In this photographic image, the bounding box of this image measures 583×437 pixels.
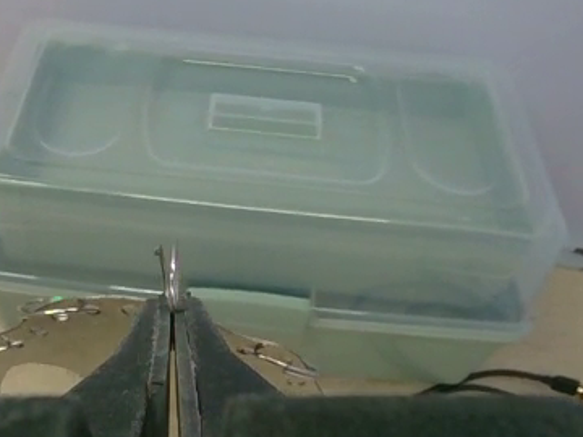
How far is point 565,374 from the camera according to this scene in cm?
66.6

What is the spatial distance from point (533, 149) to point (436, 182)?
91 millimetres

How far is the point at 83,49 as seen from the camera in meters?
0.54

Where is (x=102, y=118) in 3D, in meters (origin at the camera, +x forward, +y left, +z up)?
(0.484, 0.134, 0.071)

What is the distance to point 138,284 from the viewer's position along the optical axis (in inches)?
20.41

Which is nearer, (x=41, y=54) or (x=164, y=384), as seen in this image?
(x=164, y=384)

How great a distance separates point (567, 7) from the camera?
22.56 inches

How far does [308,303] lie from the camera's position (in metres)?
0.51

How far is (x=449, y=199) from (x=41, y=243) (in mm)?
286

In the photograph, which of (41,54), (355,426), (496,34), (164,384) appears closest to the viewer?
(355,426)

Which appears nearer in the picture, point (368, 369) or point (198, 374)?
point (198, 374)

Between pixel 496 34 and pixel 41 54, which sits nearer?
pixel 41 54

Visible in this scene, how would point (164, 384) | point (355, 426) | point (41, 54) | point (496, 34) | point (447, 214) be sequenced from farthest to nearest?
point (496, 34)
point (41, 54)
point (447, 214)
point (164, 384)
point (355, 426)

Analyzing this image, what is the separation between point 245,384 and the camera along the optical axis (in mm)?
95

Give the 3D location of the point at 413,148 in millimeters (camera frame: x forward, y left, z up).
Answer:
(518, -85, 51)

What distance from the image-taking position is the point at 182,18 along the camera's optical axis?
602 mm

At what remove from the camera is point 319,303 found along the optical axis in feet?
1.75

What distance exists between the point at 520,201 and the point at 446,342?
0.13m

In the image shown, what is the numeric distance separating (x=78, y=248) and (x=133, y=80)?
5.22 inches

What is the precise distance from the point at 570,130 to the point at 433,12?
0.18m

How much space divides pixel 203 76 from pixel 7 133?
155mm

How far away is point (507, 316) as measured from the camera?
1.808ft

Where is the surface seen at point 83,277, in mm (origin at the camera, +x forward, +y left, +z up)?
(513, 156, -44)
